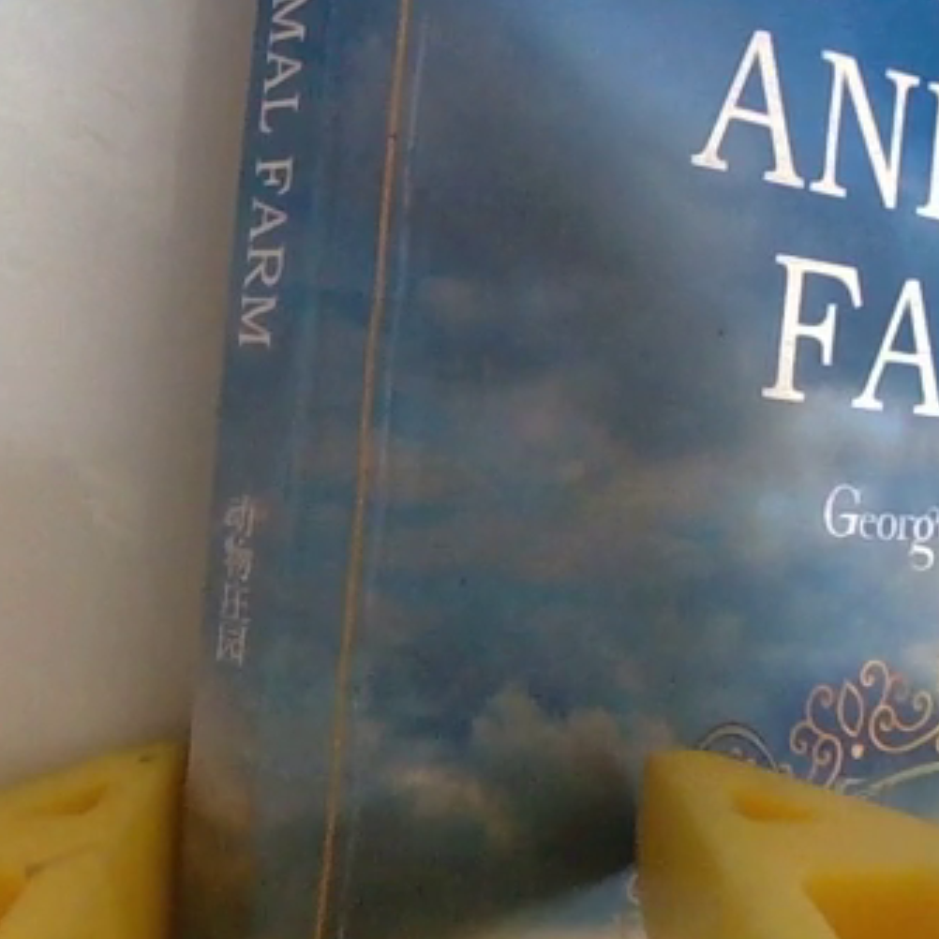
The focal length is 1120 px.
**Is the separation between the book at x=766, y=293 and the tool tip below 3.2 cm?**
no

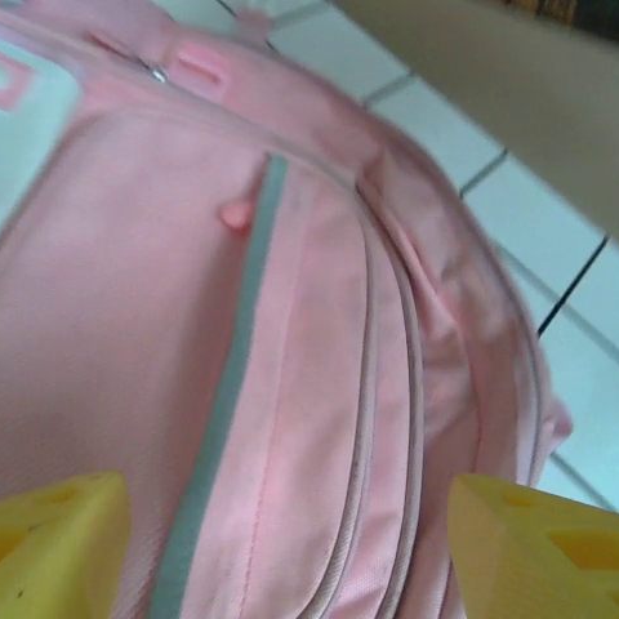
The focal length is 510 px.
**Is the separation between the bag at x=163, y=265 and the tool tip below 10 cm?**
no

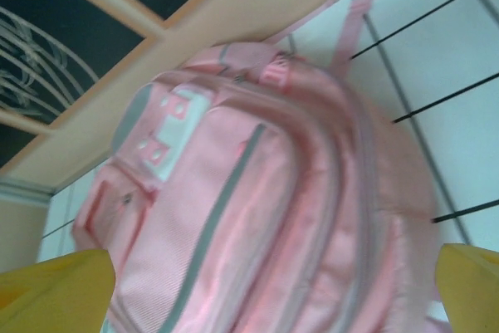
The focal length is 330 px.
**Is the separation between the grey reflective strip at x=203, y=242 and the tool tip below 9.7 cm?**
no

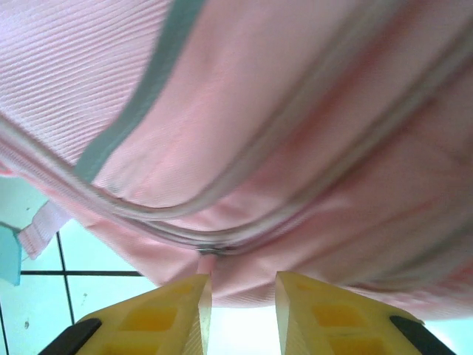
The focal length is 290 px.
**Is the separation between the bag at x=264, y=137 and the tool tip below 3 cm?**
no

